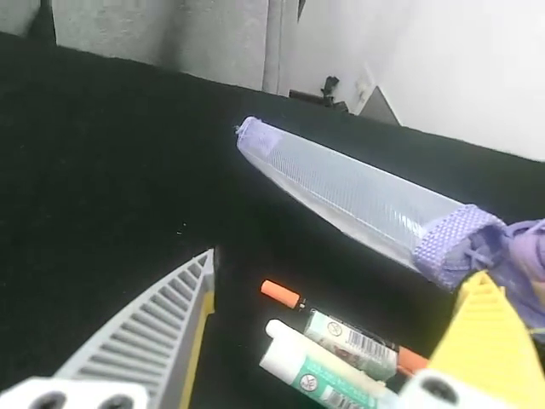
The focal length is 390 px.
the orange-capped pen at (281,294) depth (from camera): 25.2 cm.
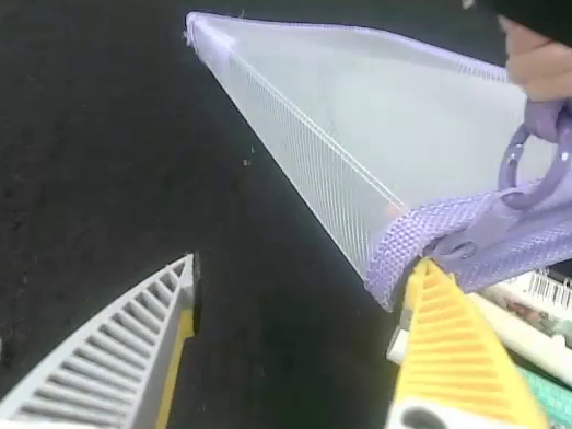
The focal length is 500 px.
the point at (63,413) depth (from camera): 8.0 cm.
